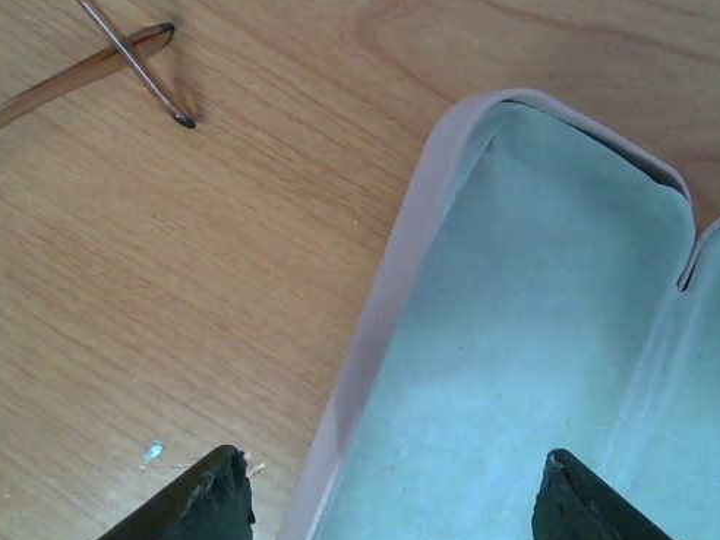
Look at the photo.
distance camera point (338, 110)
6.2 in.
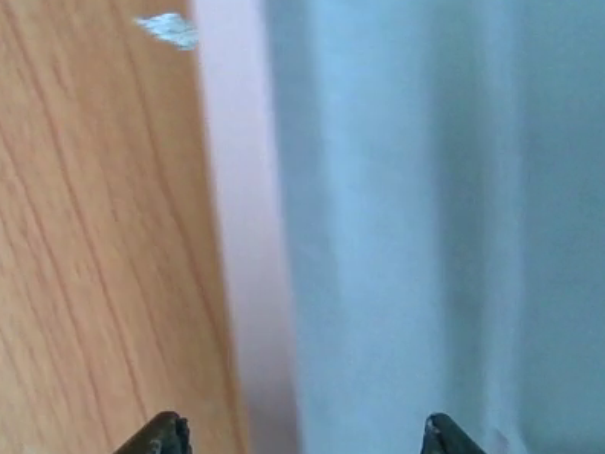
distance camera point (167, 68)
4.7 in.
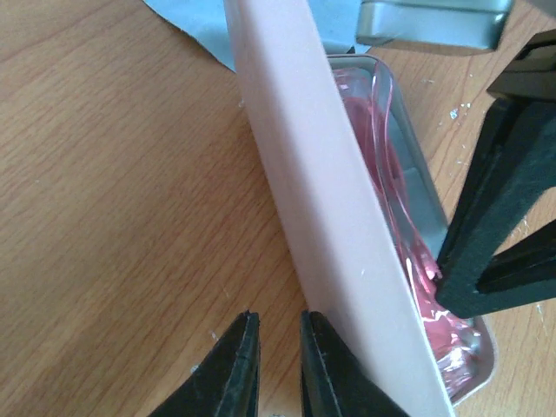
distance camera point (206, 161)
5.6 in.
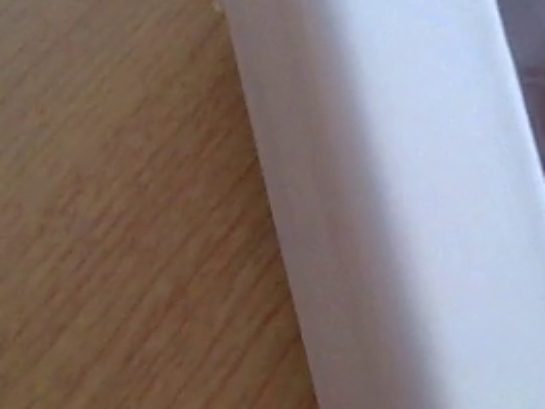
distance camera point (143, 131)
5.4 in.
